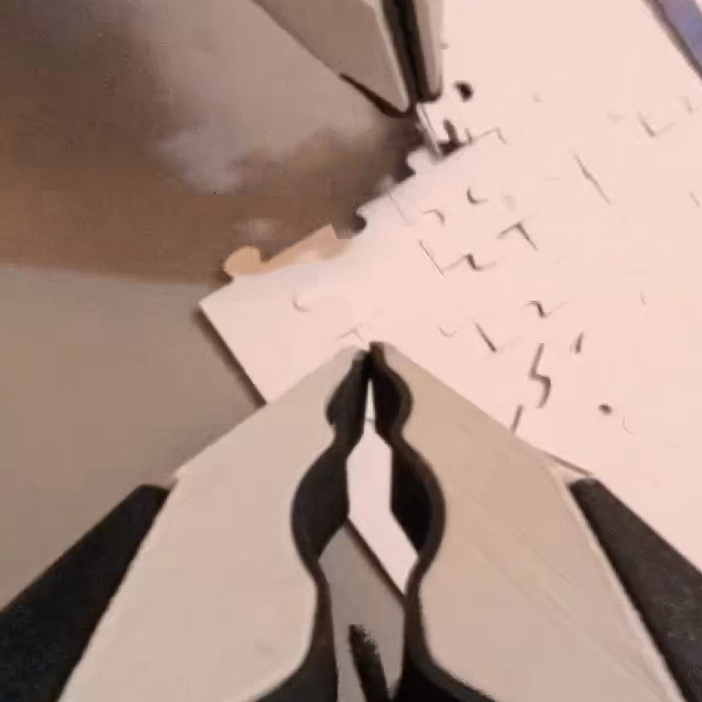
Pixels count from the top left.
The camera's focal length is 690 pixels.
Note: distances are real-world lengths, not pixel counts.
[request] For the log: distance between the point at <589, 151> and the point at <93, 208>? Reply in plain English.
[reply] The distance separating the point at <589, 151> and the point at <93, 208> is roughly 15.1 cm.
[request] 37 cm: is the point at <51, 550> farther than that from the camera?
[reply] no
[request] Is the distance from the camera to the point at <497, 488> smaller than the distance from the camera to the point at <93, 208>?
[reply] yes
[request] how far away is the point at <255, 475> from the camera in this shot
Reply in plain English.
[reply] The depth of the point at <255, 475> is 9.6 cm.
[request] Estimate the distance from the camera to the point at <88, 502>. Reply in plain English.
[reply] From the viewpoint of this photo, the point at <88, 502> is 16.7 cm away.
